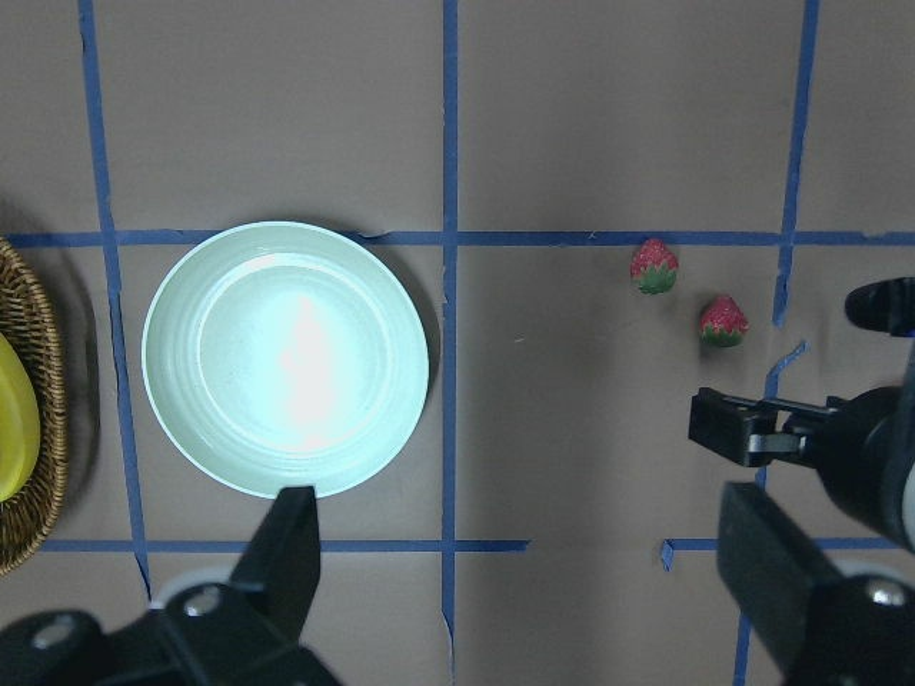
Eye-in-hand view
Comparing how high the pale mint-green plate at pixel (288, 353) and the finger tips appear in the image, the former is higher.
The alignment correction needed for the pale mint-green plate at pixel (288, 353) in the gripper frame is 14.6 centimeters to the left and 3.6 centimeters down.
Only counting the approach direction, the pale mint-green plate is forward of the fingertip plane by 31.0 centimeters.
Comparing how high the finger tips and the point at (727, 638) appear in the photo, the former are higher.
